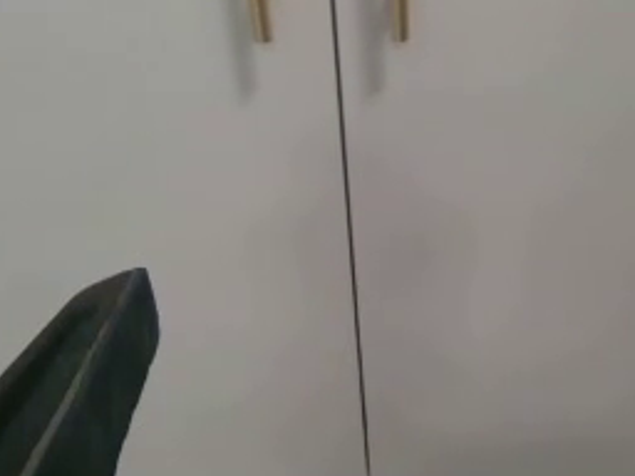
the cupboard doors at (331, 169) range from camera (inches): 22.9
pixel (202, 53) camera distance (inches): 21.4
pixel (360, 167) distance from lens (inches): 22.9
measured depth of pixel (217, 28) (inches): 21.0
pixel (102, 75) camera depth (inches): 22.0
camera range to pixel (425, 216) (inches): 23.5
